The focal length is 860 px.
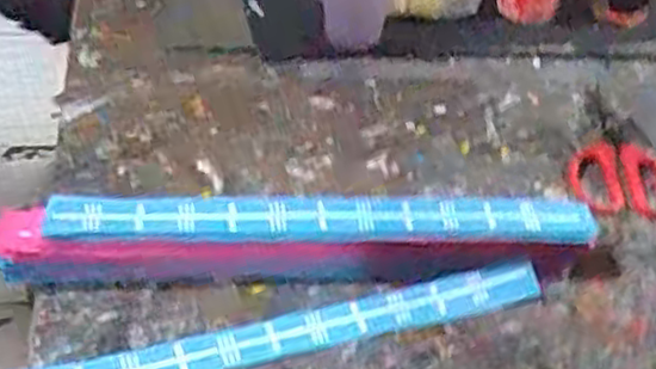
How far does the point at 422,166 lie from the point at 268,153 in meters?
0.133

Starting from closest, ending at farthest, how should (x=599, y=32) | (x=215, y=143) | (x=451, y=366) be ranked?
(x=451, y=366) → (x=215, y=143) → (x=599, y=32)

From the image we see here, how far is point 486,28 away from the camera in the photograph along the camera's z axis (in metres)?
0.912

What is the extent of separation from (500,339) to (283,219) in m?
0.177

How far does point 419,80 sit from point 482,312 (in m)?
0.300

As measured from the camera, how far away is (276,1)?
0.941 meters

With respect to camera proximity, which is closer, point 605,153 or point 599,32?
point 605,153

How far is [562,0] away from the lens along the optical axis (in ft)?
3.046

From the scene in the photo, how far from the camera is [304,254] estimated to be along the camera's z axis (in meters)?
0.612

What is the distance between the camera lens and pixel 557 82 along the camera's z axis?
0.859 meters

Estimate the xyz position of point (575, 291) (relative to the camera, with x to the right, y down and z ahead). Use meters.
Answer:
(0.188, 0.081, 0.646)

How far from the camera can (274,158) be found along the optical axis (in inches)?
29.09

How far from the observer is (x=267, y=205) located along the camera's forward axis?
1.991ft

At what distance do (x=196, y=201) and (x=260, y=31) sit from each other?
0.387 meters

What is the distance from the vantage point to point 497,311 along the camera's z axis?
627mm

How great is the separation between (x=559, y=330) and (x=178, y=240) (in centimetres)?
28.1

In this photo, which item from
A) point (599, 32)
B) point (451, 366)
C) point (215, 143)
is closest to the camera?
point (451, 366)

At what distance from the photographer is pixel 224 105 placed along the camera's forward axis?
2.585 feet

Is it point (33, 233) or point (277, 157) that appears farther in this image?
point (277, 157)

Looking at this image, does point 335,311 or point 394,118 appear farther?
point 394,118

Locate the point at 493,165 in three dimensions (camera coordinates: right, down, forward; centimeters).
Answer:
(14.4, -1.7, 74.8)

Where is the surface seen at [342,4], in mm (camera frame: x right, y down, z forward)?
(16, -192, 920)

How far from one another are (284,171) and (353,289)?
146 mm
